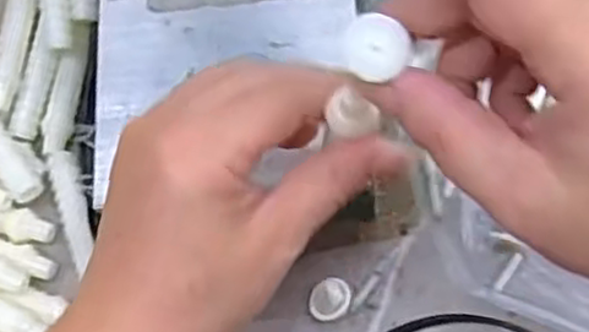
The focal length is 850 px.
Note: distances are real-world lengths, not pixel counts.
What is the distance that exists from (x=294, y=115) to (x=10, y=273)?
0.191m

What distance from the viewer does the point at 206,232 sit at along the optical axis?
253 mm

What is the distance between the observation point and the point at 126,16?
0.400 metres

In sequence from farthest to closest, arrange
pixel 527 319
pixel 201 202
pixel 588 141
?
pixel 527 319 > pixel 201 202 > pixel 588 141

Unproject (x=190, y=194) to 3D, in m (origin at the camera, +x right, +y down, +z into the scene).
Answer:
(-0.030, 0.008, 0.249)

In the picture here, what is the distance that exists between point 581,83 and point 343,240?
22.8 cm

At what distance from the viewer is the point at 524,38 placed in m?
0.196

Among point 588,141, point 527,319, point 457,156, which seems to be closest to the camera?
point 588,141

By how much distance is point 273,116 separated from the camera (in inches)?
10.32

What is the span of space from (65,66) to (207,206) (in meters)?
0.214

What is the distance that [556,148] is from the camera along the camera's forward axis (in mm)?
204

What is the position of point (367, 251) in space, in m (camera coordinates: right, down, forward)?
(0.035, 0.041, 0.406)

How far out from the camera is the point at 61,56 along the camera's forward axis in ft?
1.429

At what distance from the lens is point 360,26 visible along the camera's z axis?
226 mm

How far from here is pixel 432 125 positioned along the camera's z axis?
22.2cm

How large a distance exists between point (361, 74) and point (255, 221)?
65 mm

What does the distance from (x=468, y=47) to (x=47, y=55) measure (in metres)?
0.257

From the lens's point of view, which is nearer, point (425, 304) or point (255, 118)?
point (255, 118)

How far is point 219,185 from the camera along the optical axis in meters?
0.252

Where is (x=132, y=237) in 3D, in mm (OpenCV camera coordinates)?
(-49, 21, 262)

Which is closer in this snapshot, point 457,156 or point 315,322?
point 457,156

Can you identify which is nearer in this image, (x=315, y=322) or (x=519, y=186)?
(x=519, y=186)

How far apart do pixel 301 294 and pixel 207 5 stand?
0.143 m
